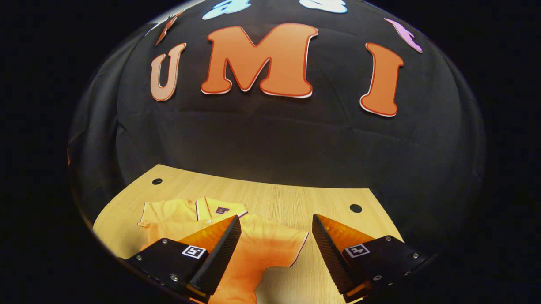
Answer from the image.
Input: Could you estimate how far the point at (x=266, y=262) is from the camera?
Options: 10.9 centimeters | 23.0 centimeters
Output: 23.0 centimeters
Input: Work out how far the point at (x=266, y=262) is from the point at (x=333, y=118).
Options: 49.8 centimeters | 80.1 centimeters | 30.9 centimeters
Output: 49.8 centimeters
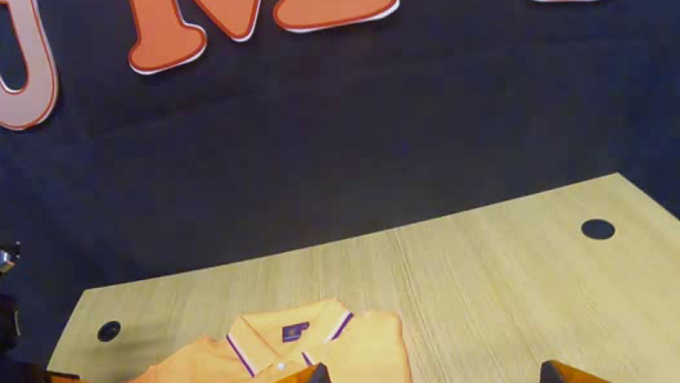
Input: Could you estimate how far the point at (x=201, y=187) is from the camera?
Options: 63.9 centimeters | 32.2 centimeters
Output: 63.9 centimeters
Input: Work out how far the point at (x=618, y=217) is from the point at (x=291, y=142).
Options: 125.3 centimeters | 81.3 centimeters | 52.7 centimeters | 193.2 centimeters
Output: 52.7 centimeters
